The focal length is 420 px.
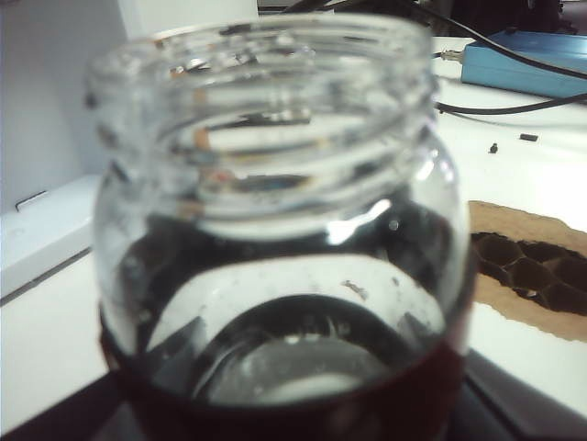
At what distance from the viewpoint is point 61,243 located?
238 millimetres

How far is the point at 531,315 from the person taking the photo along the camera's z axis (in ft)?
0.590

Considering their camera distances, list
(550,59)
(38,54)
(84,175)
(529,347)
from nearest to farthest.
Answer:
(529,347) < (38,54) < (84,175) < (550,59)

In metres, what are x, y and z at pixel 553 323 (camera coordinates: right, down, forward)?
(0.106, 0.043, 0.175)

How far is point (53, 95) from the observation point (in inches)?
9.23

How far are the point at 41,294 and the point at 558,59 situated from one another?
444 millimetres

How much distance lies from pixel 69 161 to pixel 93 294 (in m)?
0.091

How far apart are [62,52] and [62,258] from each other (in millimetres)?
112

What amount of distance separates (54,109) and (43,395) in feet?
0.505

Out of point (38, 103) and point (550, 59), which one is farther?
point (550, 59)

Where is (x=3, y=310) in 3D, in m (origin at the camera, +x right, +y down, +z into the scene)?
(-0.155, 0.046, 0.216)

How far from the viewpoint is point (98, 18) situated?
21.4 cm

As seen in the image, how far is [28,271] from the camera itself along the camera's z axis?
22.7 centimetres

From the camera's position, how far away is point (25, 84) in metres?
0.220

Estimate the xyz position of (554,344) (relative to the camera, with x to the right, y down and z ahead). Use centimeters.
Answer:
(10.1, 4.9, 16.7)

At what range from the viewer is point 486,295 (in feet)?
0.633

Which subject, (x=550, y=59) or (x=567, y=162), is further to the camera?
(x=550, y=59)

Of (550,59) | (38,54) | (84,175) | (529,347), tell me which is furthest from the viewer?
(550,59)

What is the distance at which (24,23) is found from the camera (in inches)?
8.16

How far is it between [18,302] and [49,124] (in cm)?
10.0

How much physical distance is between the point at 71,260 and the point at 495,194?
25.7 cm

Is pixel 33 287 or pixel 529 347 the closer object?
pixel 529 347

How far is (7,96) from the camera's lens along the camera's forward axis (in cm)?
21.6
